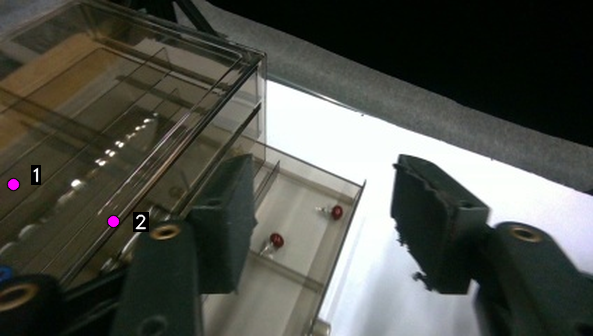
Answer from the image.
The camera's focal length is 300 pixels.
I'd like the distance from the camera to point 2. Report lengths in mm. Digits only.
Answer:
112
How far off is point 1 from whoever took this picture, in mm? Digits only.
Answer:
185
